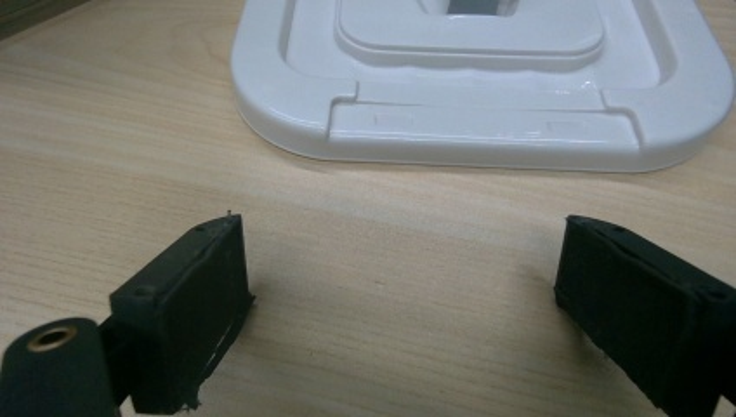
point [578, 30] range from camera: 134 millimetres.
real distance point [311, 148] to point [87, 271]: 72 millimetres.
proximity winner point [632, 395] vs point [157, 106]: Point [632, 395].
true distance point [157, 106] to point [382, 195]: 88 millimetres.
